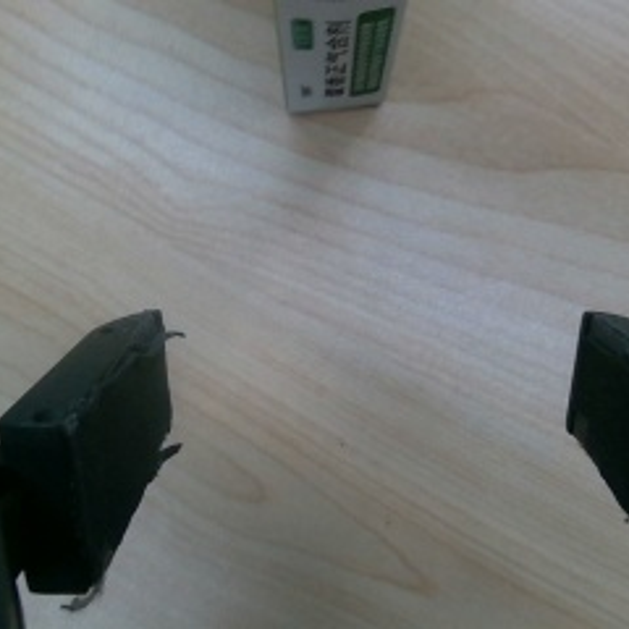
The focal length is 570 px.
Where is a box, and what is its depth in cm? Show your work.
Position in the image: (336, 53)
Edge pixels: (281, 57), (391, 57)
Size in the image = 391 - 281 = 110 px
Real size ≈ 2.7 cm
Depth = focal length × real size / size in the image = 570 × 2.7 / 110 = 14.0 cm
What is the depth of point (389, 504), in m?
0.152
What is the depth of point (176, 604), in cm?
14.7
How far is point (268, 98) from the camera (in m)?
0.162
